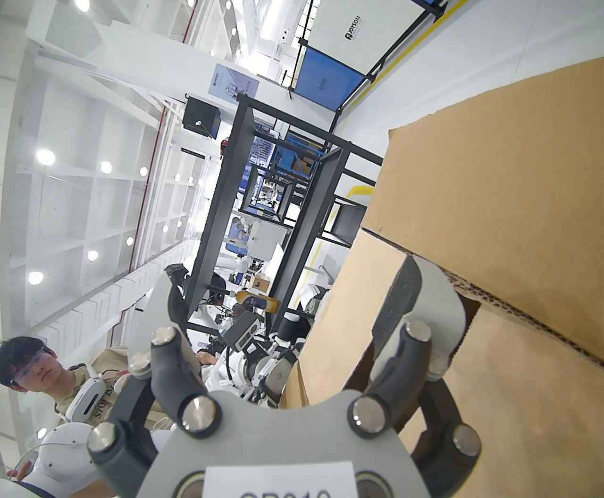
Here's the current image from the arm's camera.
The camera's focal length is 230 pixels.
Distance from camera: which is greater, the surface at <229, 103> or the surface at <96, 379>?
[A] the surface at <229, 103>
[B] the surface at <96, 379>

A

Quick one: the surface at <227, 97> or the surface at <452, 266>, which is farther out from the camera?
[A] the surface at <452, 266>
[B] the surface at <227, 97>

B

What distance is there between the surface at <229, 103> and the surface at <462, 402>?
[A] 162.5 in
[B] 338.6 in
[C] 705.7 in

A

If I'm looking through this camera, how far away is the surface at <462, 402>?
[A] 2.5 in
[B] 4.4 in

B

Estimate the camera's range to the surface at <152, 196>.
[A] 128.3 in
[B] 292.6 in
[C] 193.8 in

C

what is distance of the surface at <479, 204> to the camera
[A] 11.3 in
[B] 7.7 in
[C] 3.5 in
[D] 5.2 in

D

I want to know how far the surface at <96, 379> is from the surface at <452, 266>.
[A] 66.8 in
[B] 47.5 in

B

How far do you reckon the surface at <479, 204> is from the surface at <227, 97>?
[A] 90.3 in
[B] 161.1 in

B

